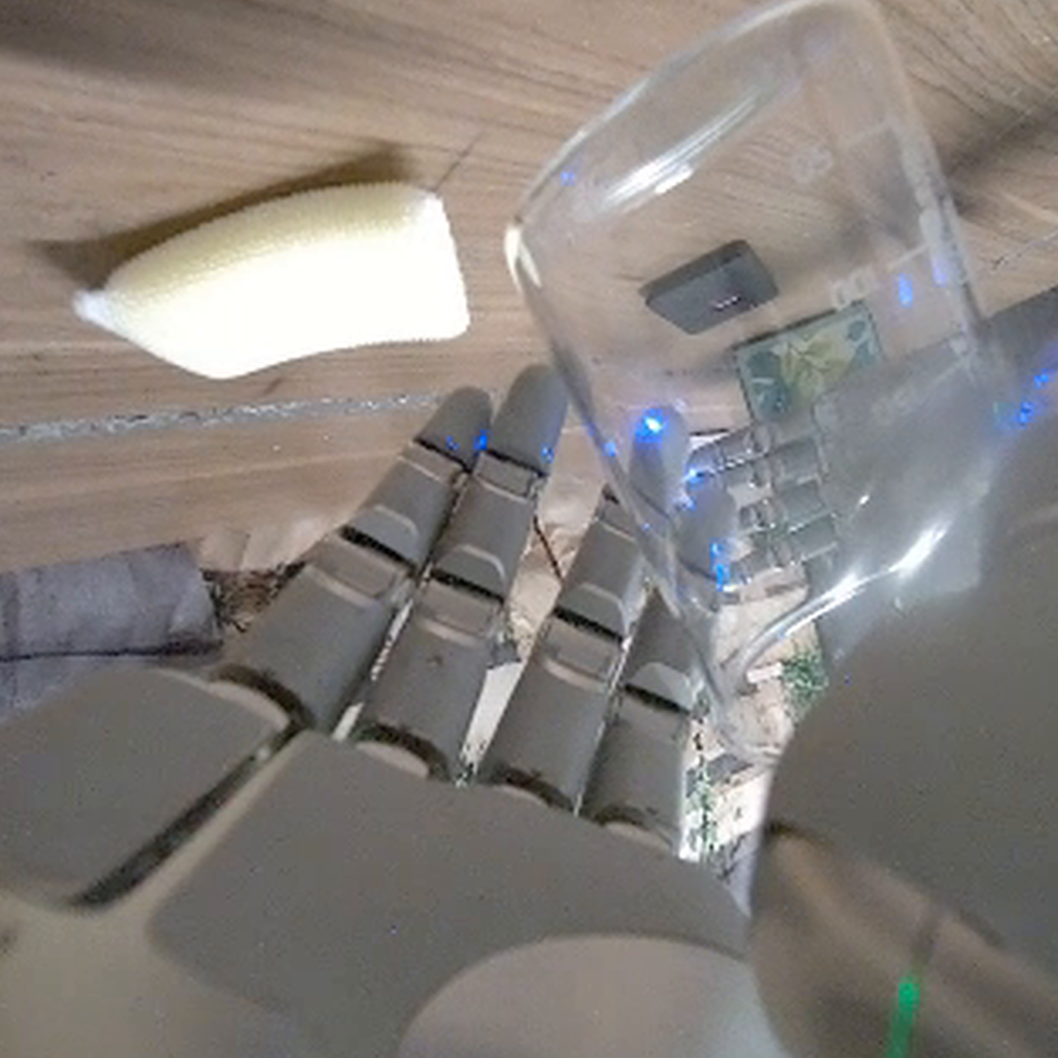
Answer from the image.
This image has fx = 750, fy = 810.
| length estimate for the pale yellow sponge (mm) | 104 |
